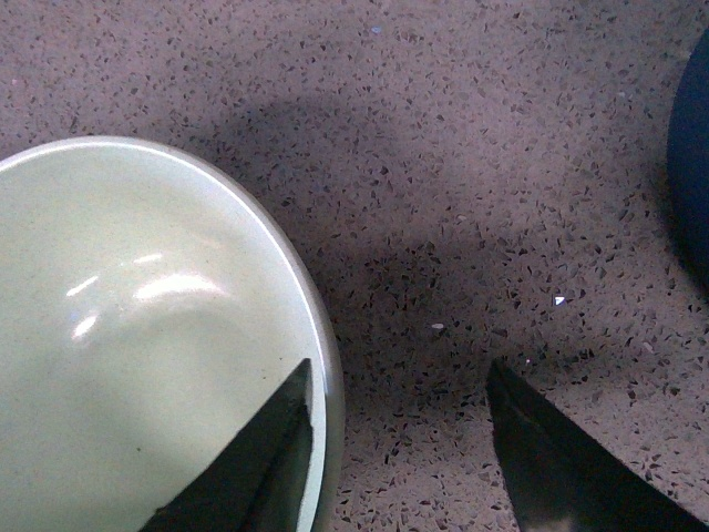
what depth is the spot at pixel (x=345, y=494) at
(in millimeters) 132mm
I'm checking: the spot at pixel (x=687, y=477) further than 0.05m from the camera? yep
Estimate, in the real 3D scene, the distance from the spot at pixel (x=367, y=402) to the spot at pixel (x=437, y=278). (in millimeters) 44mm
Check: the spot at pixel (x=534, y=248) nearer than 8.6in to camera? yep
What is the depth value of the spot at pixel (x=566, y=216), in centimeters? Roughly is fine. 13cm
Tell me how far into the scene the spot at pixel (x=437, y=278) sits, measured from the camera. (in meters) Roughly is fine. 0.14m
